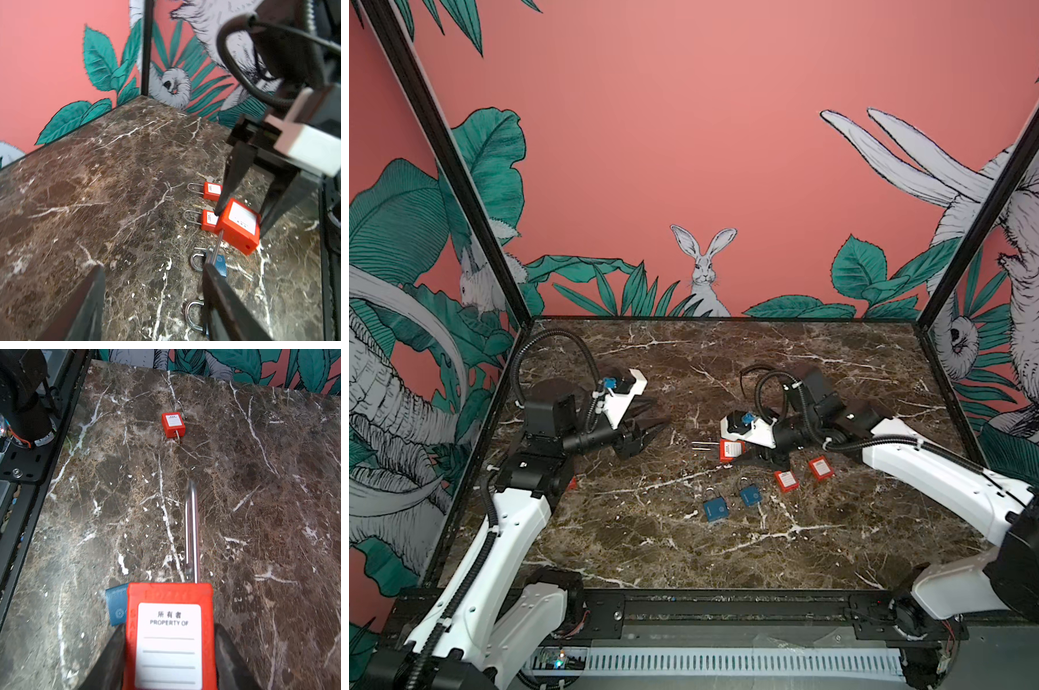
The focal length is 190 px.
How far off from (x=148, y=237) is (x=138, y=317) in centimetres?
12.6

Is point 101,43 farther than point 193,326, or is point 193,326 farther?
point 101,43

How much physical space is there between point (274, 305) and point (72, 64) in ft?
2.38

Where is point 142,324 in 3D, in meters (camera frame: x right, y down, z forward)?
(-0.043, 0.216, 0.290)

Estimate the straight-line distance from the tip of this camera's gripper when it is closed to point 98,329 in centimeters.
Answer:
3.0

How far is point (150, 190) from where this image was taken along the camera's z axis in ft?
1.56

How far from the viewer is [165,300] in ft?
1.05

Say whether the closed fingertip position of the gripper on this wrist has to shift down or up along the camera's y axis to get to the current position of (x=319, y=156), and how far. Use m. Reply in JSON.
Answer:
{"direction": "up", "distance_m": 0.057}

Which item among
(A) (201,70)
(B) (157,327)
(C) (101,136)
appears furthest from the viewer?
(A) (201,70)

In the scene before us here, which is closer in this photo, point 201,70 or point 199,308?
point 199,308

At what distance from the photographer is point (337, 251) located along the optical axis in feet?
1.41

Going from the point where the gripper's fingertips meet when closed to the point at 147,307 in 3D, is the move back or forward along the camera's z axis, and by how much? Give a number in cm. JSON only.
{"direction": "forward", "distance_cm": 21.1}

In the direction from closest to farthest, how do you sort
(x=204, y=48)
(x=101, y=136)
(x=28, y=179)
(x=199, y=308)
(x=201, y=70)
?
(x=199, y=308) → (x=28, y=179) → (x=101, y=136) → (x=204, y=48) → (x=201, y=70)

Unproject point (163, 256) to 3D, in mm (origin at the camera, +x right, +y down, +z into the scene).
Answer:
(-16, 152, 367)

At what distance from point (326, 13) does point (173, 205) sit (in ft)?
1.21

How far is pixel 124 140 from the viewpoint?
60.4 centimetres

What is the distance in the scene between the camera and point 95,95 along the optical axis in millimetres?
673

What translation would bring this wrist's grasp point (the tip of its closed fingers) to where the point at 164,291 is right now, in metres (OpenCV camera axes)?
(-0.002, 0.140, 0.232)

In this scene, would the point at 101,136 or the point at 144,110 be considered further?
the point at 144,110

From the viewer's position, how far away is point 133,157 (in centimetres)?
55.2

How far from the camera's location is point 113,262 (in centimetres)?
34.3

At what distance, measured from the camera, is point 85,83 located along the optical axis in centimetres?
61.7

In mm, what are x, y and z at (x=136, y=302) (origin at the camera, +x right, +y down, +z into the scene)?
(-56, 197, 309)

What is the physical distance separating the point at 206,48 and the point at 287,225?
607mm

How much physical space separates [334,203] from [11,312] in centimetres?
70.7

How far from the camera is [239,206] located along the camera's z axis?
0.719 ft

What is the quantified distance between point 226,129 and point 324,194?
34.4 cm
